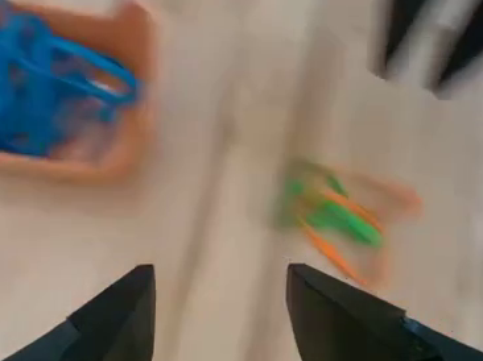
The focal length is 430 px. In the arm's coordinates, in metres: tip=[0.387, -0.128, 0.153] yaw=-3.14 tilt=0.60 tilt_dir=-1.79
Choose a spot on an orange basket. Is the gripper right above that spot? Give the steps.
Orange basket: pixel (111, 158)
Spot straight below the gripper: (159, 306)
Gap right in the picture ~ -0.032 m
Gap up in the picture ~ 0.090 m
Picture right, in the arm's axes = (cos(yaw), sin(yaw)) = (cos(-3.14), sin(-3.14)) = (-1.000, -0.002)
Picture up, in the arm's axes = (-sin(yaw), cos(yaw)) = (0.002, -1.000)
Move = gap right * picture right + gap up * picture up = -0.032 * (-1.000, -0.002) + 0.090 * (0.002, -1.000) = (0.032, -0.090) m
Goal = tip + move = (0.387, -0.128) + (0.032, -0.090) = (0.419, -0.218) m
Distance to move = sqrt(0.032**2 + (-0.090)**2) = 0.096 m
Lined up (within 0.02 m)? 0.096 >= 0.02, so no
